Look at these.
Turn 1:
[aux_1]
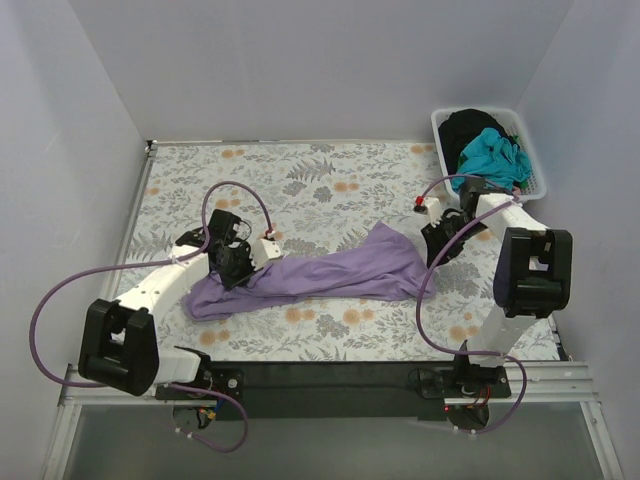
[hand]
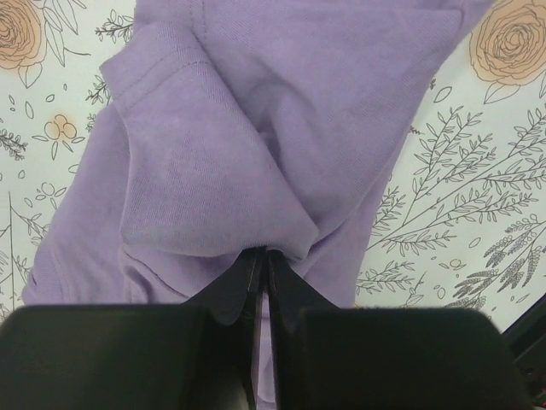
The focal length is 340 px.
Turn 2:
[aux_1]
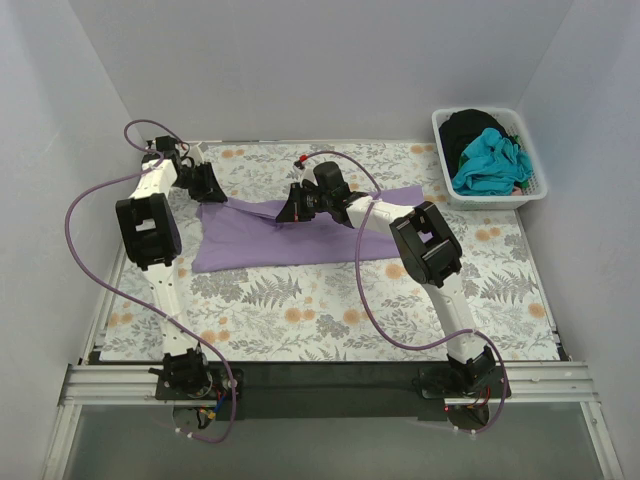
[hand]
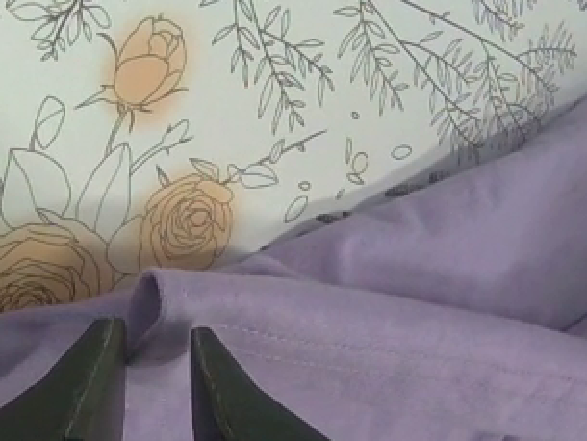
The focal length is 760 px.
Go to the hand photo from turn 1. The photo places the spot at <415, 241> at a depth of 19 cm.
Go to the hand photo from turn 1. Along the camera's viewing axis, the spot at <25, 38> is 16 cm out.
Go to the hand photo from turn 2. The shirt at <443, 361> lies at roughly 19 cm from the camera.
